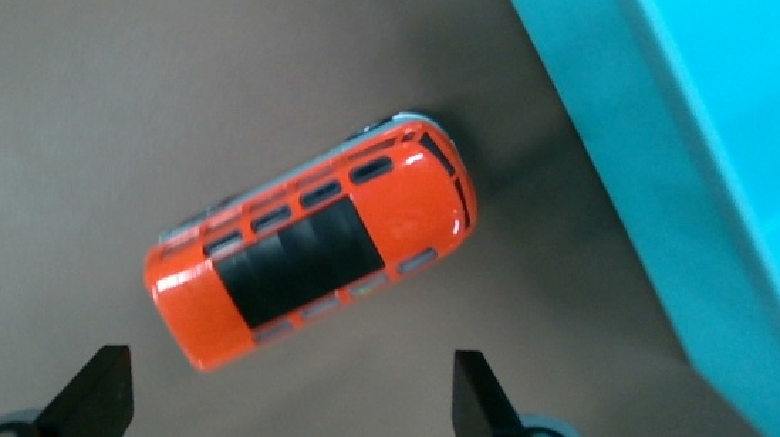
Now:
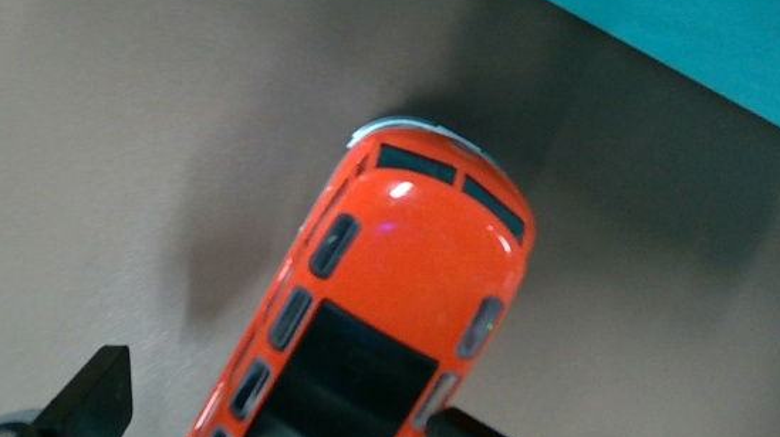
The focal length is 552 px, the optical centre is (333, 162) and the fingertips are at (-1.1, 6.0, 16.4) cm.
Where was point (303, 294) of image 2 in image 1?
[336, 186]
